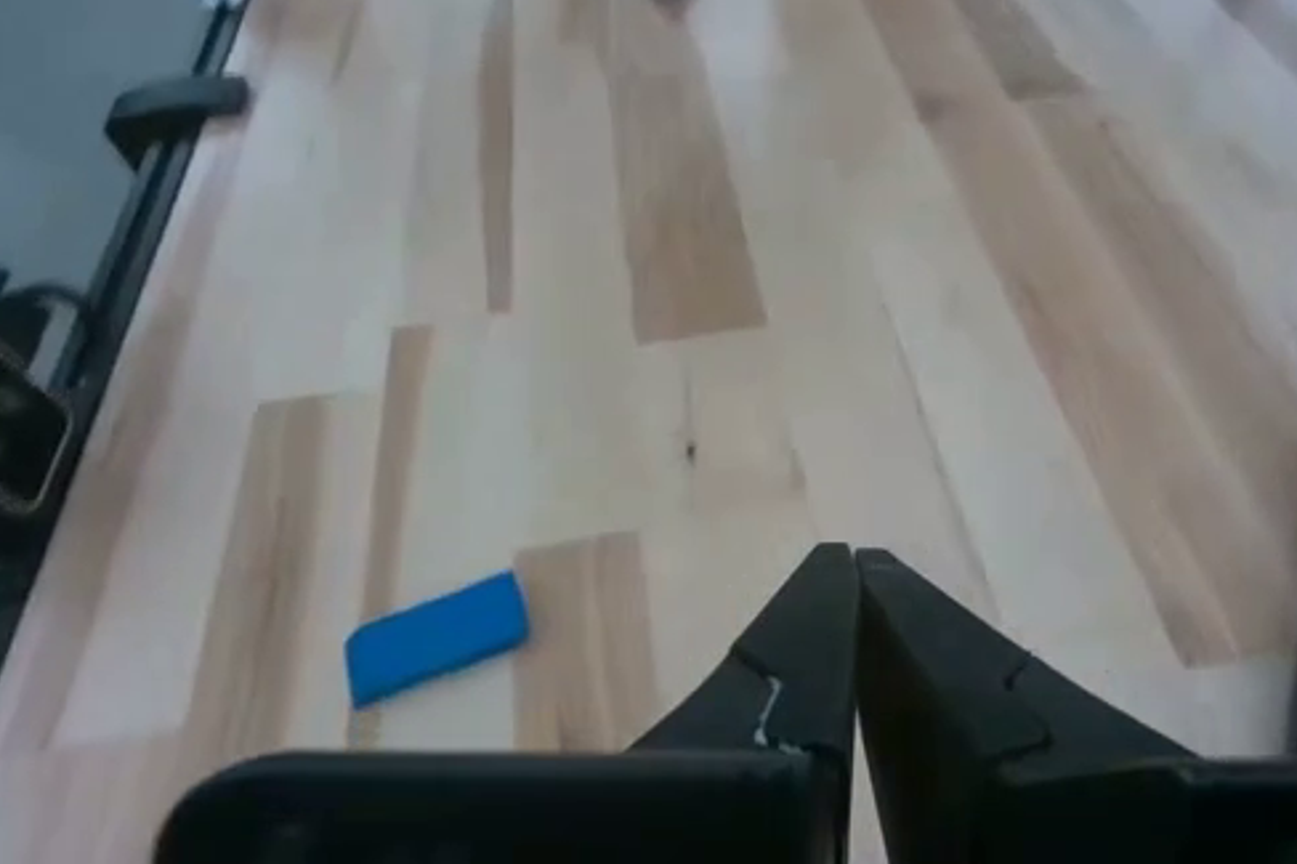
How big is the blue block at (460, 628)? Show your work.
Physical size ≈ 4.9 cm
Endpoints: (348, 671), (524, 604)
Size in the image = √((524 − 348)² + (671 − 604)²) = 188 px
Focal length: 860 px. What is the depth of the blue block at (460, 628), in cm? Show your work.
Depth = focal length × physical size ÷ size in the image = 860 × 4.9 ÷ 188 = 22.4 cm
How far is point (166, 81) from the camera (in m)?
0.403
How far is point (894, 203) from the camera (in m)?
0.346
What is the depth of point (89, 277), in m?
0.335
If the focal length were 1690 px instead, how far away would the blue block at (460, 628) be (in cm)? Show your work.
Depth = focal length × physical size ÷ size in the image = 1690 × 4.9 ÷ 188 = 44.0 cm
